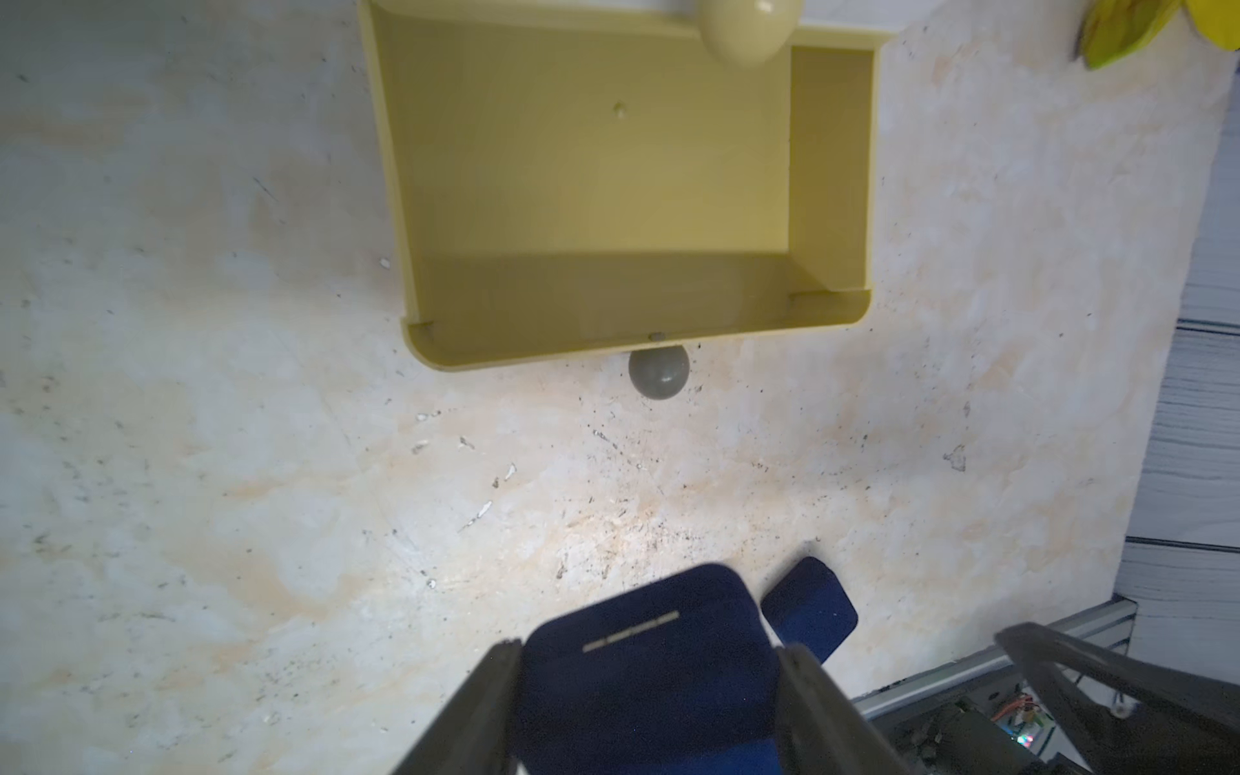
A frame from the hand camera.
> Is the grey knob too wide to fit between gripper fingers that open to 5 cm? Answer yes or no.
no
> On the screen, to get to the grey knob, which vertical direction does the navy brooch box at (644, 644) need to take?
up
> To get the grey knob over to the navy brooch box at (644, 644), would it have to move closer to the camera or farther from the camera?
closer
